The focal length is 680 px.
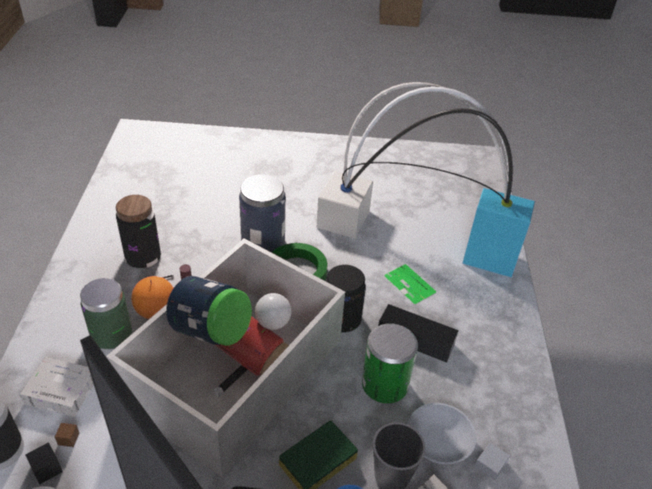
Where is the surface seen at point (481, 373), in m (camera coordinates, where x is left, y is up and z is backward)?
(-0.251, -0.209, -1.101)

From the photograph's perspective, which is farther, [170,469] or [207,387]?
[207,387]

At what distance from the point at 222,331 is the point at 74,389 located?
25.2cm

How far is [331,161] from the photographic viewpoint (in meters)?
1.497

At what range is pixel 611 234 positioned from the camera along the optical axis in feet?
7.796

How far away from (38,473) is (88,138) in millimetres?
1938

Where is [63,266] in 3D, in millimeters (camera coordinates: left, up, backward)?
(474, -39, -1227)

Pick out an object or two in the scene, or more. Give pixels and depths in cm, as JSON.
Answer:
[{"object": "cup", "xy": [397, 453], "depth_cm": 96.7}, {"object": "jar", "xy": [353, 293], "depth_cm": 108.2}, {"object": "sponge", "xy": [318, 456], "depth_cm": 95.2}]

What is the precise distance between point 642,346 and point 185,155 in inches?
56.65

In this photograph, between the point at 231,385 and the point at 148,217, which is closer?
the point at 231,385

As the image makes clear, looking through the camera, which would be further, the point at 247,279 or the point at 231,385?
the point at 247,279

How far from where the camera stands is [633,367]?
195.7 cm

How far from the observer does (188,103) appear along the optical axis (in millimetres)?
2848

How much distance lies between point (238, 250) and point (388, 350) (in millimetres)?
303

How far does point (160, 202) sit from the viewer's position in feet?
4.489

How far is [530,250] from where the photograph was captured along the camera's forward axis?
229.4 centimetres

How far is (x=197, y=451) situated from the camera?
0.948m

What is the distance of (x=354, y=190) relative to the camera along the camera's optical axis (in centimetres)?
130.2
